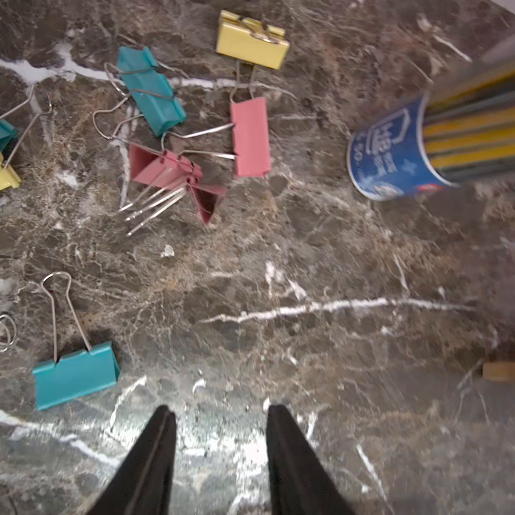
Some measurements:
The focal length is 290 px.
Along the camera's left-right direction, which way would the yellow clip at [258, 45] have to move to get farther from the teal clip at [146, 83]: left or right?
right
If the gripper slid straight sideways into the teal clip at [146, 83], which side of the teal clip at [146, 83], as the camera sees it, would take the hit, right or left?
right
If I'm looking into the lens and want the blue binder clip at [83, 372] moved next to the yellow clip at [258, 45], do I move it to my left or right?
left
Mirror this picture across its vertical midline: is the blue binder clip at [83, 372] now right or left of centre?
right
